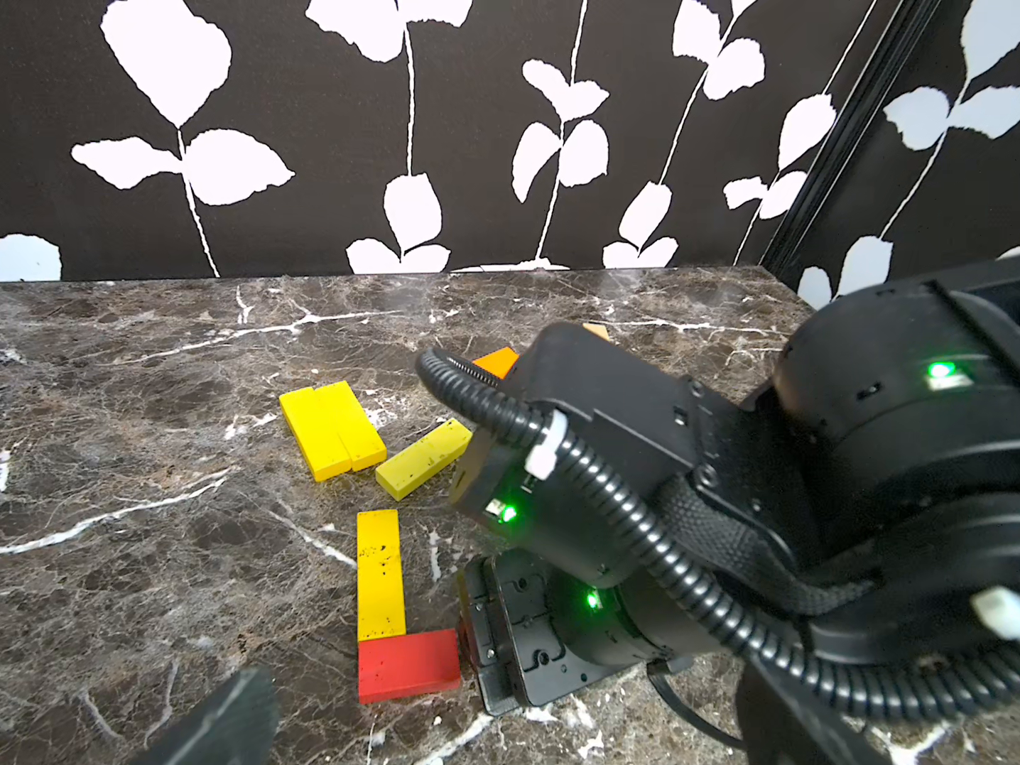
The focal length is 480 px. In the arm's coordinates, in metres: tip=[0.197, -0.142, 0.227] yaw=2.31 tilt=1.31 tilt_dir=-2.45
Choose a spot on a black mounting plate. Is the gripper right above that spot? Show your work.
Black mounting plate: at (508, 641)
Going straight down, the gripper lands: below the picture
Offset right in the picture ≈ 0.024 m
Offset up in the picture ≈ 0.061 m
Picture right, in the arm's axes = (cos(yaw), sin(yaw)) = (cos(2.31), sin(2.31)) = (-0.674, 0.739)
Picture up, in the arm's axes = (-sin(yaw), cos(yaw)) = (-0.739, -0.674)
Move = offset right × picture right + offset up × picture up = 0.024 × (-0.674, 0.739) + 0.061 × (-0.739, -0.674) = (-0.061, -0.023) m
New position = tip + move = (0.197, -0.142) + (-0.061, -0.023) = (0.136, -0.165) m
Length of the move = √((-0.061)² + (-0.023)²) = 0.065 m
Lined up (within 0.02 m)? 0.065 ≥ 0.02, so no
